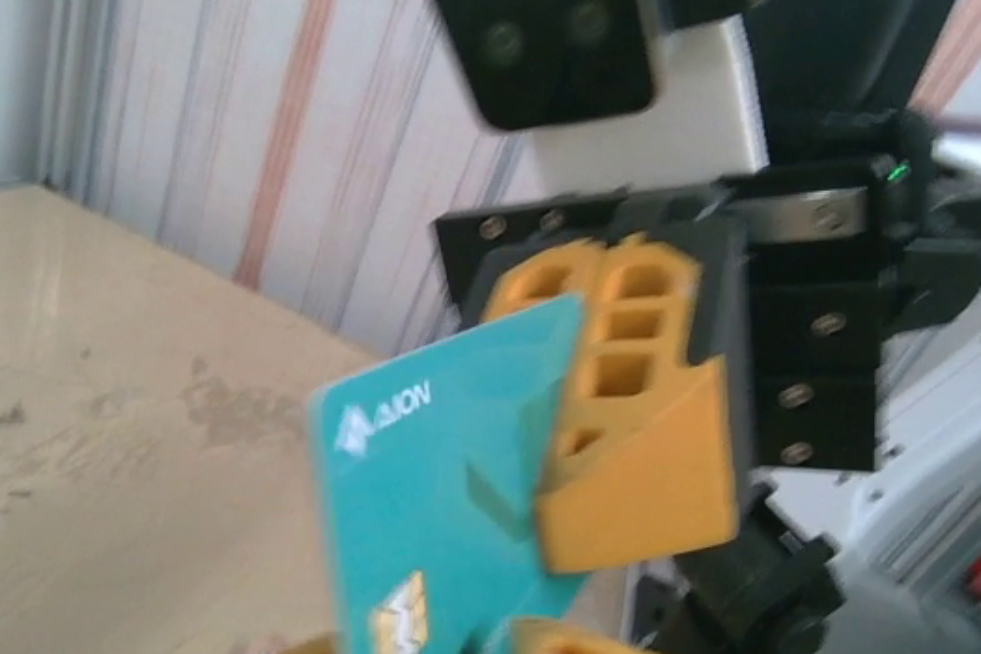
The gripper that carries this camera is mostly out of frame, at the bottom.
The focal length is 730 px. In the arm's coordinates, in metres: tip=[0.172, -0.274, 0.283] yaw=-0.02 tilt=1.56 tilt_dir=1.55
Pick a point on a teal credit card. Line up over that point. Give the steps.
Teal credit card: pixel (441, 484)
Spot straight below the gripper: (439, 651)
Gap right in the picture ≈ -0.008 m
Gap up in the picture ≈ 0.003 m
Picture right, in the arm's axes = (cos(yaw), sin(yaw)) = (cos(-0.02), sin(-0.02)) = (1.000, -0.020)
Picture up, in the arm's axes = (-sin(yaw), cos(yaw)) = (0.020, 1.000)
Move = gap right × picture right + gap up × picture up = -0.008 × (1.000, -0.020) + 0.003 × (0.020, 1.000) = (-0.008, 0.003) m
Target = tip + move = (0.172, -0.274) + (-0.008, 0.003) = (0.164, -0.271) m
Length of the move = √((-0.008)² + 0.003²) = 0.009 m
Already lined up (within 0.02 m)? 0.009 < 0.02, so yes
